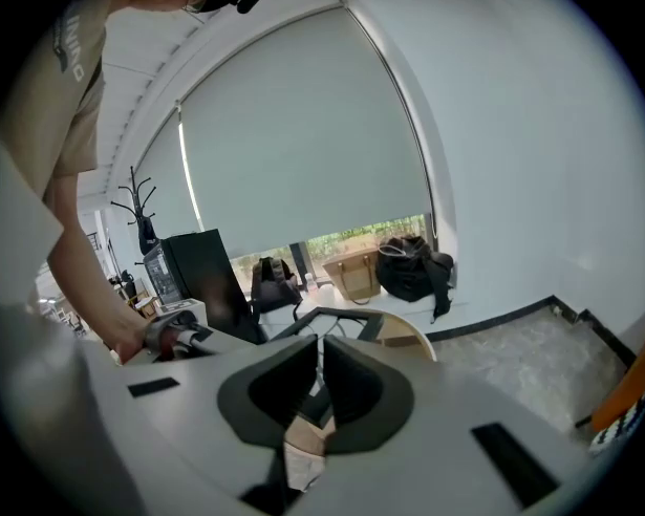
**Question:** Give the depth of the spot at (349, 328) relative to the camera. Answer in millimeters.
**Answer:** 182 millimetres

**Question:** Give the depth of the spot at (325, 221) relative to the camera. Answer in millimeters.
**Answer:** 915 millimetres

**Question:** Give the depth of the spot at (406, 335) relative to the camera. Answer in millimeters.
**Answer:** 517 millimetres

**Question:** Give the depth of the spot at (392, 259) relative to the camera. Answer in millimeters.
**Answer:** 675 millimetres

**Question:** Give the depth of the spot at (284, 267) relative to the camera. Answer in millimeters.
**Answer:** 1123 millimetres

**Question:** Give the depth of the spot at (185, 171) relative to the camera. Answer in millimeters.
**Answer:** 1056 millimetres

